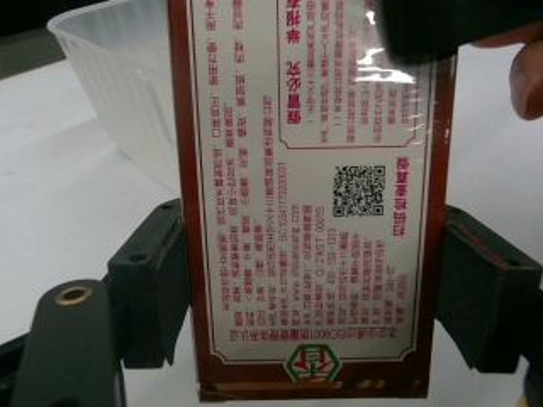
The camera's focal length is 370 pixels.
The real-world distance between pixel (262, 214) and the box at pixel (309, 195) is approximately 1.1cm.
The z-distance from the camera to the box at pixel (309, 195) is 7.9cm.
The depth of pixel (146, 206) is 23.2cm.
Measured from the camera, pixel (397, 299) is 8.3cm away.
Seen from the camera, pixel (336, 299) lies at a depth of 8.3cm.
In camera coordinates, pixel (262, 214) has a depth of 8.0cm.
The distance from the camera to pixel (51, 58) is 143.2cm.
